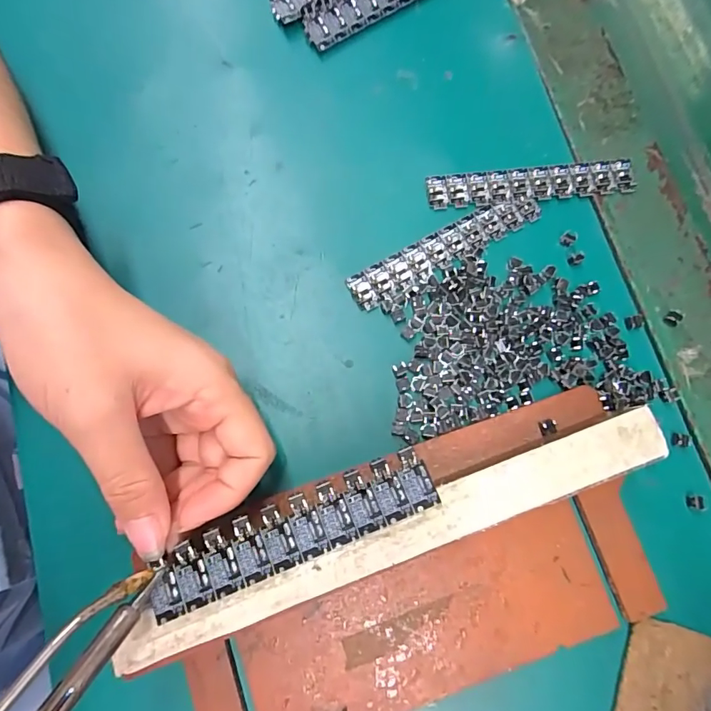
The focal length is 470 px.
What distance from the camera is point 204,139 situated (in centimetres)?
24.8

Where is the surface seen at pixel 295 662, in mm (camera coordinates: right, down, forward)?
(-25, 127, 194)

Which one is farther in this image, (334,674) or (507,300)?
(507,300)

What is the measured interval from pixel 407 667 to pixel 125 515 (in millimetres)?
130

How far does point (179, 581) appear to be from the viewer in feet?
0.551

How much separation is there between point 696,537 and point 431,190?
0.210 m

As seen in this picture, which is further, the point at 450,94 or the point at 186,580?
the point at 450,94

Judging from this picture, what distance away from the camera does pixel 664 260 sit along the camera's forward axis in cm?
24.0

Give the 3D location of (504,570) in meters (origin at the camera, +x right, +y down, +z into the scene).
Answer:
(0.065, 0.093, 0.203)

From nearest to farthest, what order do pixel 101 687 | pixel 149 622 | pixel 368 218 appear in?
pixel 149 622 < pixel 101 687 < pixel 368 218

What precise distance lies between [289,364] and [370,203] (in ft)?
0.311

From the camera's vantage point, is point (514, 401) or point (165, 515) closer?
point (165, 515)

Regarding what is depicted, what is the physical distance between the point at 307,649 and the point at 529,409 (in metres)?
0.142

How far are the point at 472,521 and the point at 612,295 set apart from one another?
0.138 meters

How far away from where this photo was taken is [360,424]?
0.721 feet

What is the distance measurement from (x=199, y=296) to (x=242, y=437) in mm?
88

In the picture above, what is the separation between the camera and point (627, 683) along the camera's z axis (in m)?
0.199

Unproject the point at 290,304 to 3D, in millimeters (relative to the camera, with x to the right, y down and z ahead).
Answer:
(-32, -25, 231)

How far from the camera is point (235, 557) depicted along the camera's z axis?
0.170 m

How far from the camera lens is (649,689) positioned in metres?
0.198

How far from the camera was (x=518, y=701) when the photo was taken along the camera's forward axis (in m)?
0.196

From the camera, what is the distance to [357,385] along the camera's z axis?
22.4cm

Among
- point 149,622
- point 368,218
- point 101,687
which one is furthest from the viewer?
point 368,218
